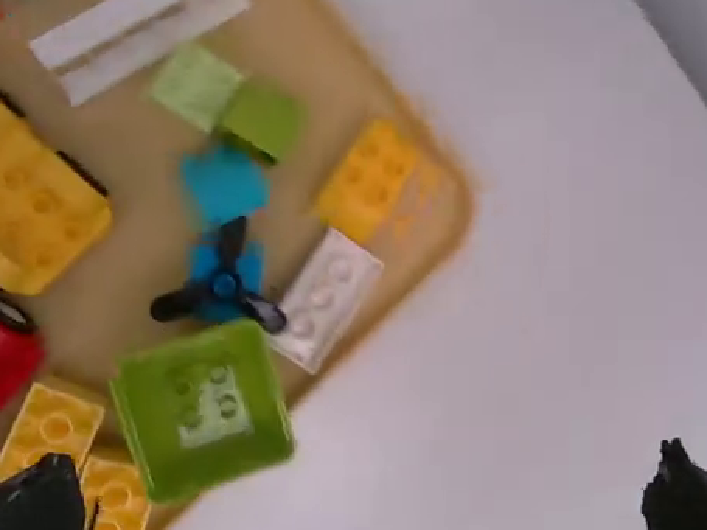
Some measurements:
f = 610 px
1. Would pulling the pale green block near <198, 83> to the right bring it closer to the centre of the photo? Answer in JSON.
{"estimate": "yes"}
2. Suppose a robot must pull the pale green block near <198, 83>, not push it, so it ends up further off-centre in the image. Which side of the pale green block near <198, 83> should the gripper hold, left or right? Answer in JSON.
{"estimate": "left"}
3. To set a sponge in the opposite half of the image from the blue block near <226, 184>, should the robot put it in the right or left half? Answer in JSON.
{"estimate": "right"}
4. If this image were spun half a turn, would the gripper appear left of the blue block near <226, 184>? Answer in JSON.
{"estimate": "yes"}
